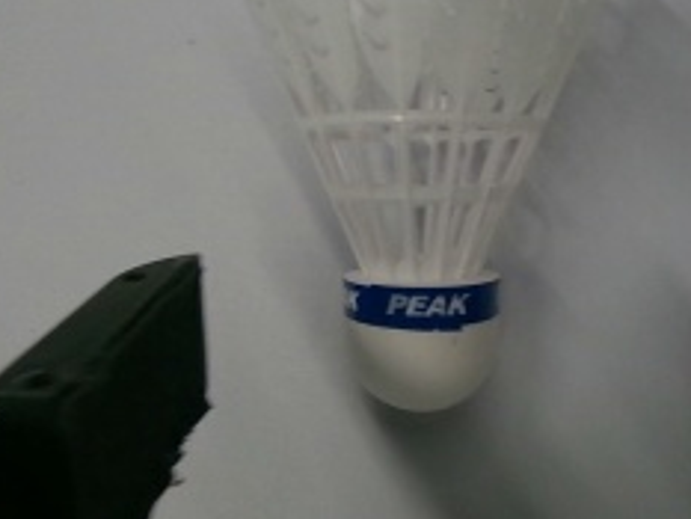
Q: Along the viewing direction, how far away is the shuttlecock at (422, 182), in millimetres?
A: Approximately 92 millimetres
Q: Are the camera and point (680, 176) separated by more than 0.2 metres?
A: Nope
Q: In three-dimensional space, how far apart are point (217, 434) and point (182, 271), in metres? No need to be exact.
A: Approximately 0.05 metres
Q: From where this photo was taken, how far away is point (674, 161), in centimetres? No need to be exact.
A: Approximately 11 centimetres
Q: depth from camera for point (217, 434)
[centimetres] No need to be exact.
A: Approximately 13 centimetres
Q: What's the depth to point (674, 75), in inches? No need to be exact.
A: Approximately 4 inches
